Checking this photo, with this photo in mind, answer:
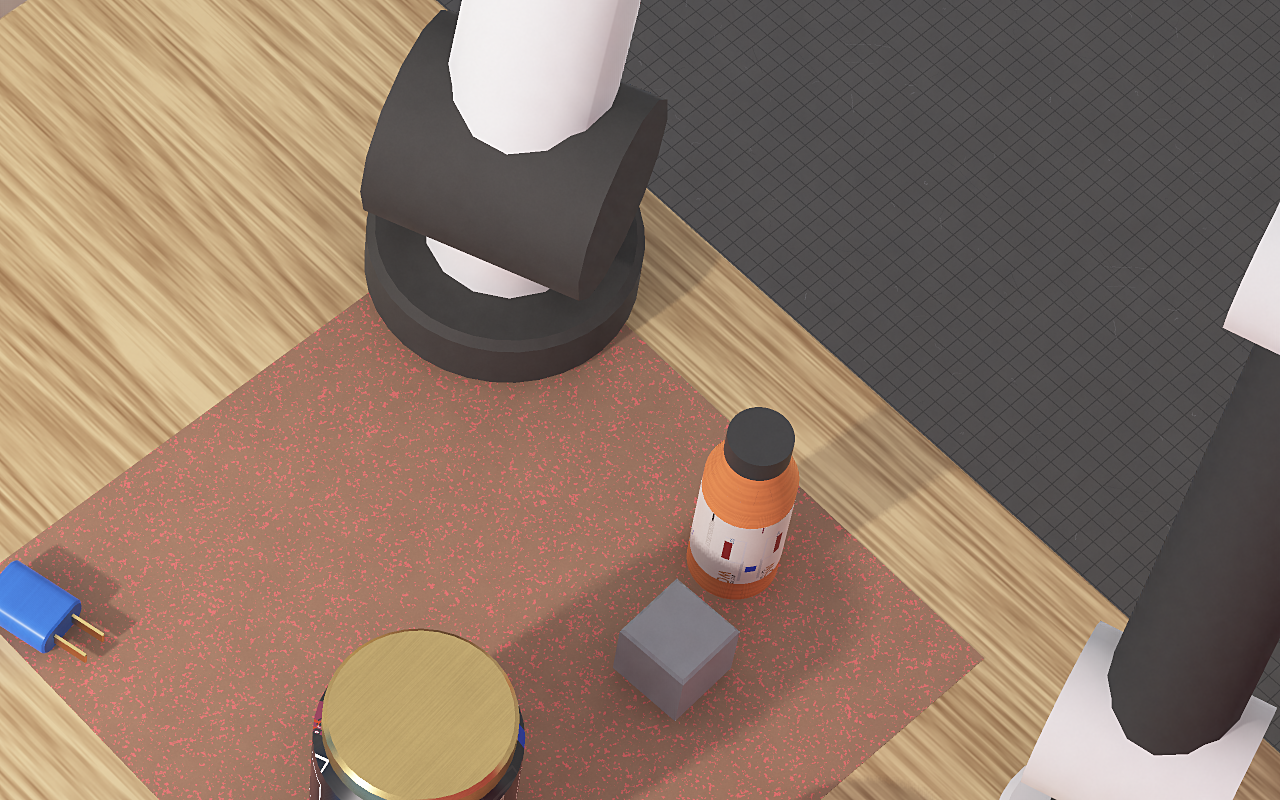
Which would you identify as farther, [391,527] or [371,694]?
[391,527]

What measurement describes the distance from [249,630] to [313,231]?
0.218 metres

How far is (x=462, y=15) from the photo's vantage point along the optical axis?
1.743 meters

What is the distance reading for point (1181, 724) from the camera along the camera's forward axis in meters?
1.590

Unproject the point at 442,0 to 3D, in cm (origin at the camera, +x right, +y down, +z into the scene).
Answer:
(-14.9, -30.1, 297.3)

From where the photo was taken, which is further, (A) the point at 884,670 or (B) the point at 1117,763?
(A) the point at 884,670

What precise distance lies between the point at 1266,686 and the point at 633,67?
2.185 ft

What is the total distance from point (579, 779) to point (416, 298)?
24.3cm

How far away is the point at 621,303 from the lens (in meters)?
1.846

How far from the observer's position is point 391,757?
162.8 centimetres

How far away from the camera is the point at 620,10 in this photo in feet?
5.619

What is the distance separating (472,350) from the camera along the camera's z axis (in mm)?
1828

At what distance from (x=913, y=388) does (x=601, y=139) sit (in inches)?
43.46

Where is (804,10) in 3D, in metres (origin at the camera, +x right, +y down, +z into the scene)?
(0.125, -0.296, 3.000)

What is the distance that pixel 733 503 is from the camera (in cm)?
173.8

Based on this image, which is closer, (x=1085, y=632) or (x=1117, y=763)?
(x=1117, y=763)

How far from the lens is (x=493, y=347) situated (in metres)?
1.826
